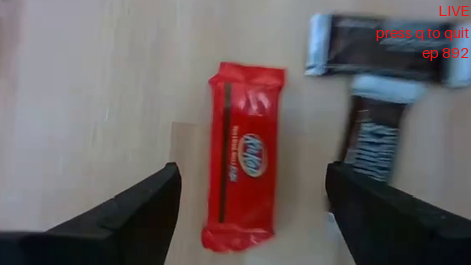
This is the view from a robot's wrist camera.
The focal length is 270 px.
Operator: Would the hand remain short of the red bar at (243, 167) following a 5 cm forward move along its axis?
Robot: no
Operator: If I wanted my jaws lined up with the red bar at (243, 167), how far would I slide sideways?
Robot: left by 0.4 cm
